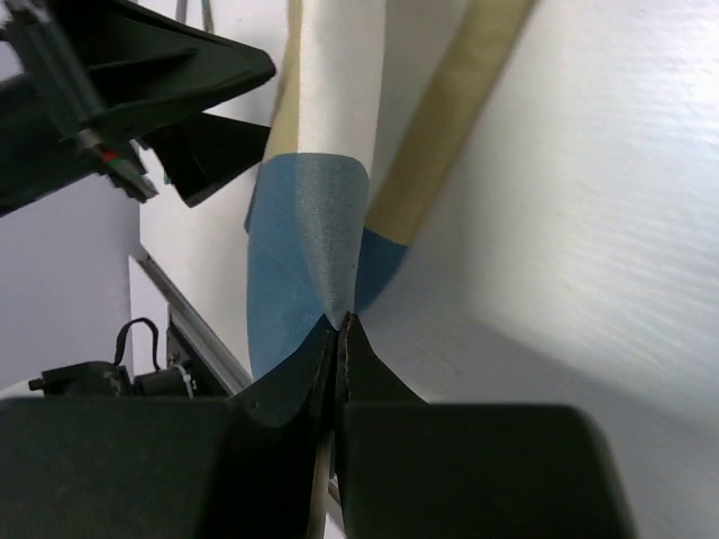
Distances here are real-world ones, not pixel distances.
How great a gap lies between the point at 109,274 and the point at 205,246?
1.113 feet

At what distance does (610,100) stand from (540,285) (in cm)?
7.2

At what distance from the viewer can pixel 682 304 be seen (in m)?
0.141

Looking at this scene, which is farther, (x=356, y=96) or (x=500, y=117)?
(x=500, y=117)

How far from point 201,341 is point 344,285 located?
0.407 m

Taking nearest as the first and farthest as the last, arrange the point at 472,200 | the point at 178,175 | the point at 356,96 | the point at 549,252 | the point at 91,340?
the point at 356,96
the point at 549,252
the point at 472,200
the point at 178,175
the point at 91,340

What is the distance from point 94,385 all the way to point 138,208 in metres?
0.360

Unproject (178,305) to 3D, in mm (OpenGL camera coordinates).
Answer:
(-229, -38, -553)

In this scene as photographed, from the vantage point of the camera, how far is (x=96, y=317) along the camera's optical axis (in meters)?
0.712

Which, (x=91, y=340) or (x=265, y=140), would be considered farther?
(x=91, y=340)

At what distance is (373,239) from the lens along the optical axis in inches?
9.34

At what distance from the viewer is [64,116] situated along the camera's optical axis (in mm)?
180

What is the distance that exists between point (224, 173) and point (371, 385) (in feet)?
0.799

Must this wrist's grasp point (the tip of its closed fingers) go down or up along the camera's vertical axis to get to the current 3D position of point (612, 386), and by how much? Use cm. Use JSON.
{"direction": "down", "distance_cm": 2.4}

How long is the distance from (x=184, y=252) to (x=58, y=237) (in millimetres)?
268

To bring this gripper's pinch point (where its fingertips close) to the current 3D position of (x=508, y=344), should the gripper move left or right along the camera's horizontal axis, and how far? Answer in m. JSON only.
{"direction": "right", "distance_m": 0.072}

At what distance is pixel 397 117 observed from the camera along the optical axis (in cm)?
22.8

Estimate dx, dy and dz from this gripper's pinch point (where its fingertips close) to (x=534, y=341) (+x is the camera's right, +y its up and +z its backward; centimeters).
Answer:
(7.9, -1.1, -3.4)

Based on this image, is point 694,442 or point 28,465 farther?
point 694,442

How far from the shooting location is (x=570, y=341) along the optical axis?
172 millimetres

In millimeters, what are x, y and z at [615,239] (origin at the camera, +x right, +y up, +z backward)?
(90, 13, -154)

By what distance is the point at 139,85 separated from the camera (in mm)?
197

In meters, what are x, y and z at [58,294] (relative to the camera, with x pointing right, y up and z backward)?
(-0.460, -0.028, -0.665)

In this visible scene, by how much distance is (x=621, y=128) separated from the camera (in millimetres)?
148

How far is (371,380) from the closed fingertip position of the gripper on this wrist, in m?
0.061

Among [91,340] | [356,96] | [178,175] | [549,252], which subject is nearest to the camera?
[356,96]

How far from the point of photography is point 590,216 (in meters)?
0.160
